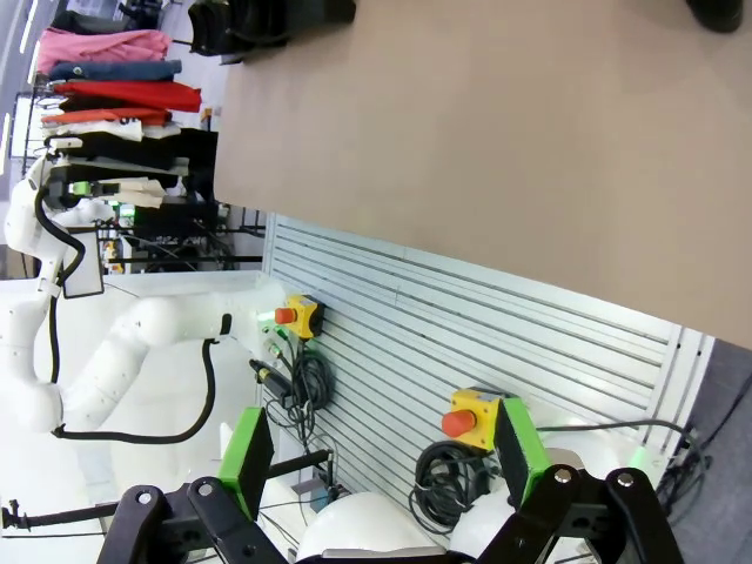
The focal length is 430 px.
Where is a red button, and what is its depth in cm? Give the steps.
Location: (458, 422)
Edge pixels: (442, 424), (475, 424)
Size in the image = 475 - 442 = 33 px
Physical size ≈ 4.8 cm
Distance from the camera = focal length * physical size / size in the image = 430 * 4.8 / 33 = 62.5 cm
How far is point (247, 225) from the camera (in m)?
2.711
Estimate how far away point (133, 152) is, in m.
1.712
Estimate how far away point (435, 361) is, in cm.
73.4
